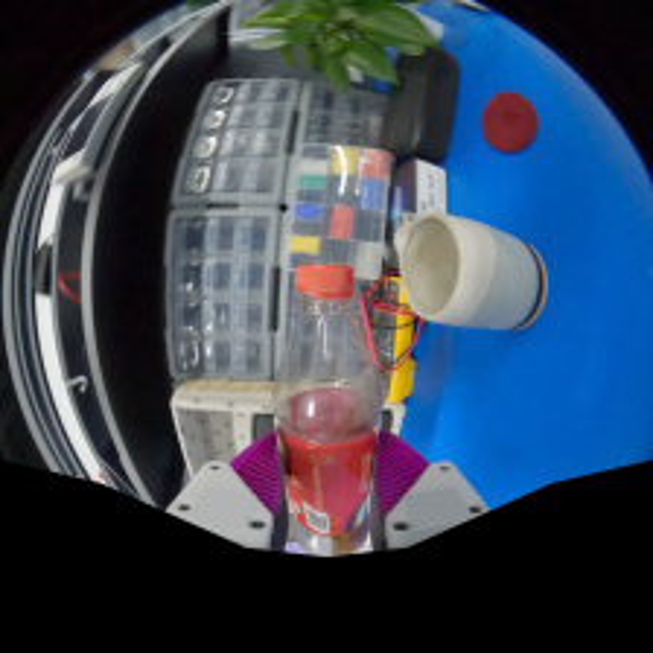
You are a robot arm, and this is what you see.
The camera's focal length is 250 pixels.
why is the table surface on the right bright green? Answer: it's actually blue, not green.
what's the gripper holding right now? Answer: a clear plastic bottle with a red label
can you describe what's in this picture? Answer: a gripper with purple fingers holds a plastic bottle over a blue surface, with a pale cup, a round red object, clear-drawer organizers and a leafy green plant around it.
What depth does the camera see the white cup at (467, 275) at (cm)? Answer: 12.2cm, roughly.
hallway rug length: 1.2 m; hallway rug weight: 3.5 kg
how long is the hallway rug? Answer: the hallway rug is 1.2 m long.
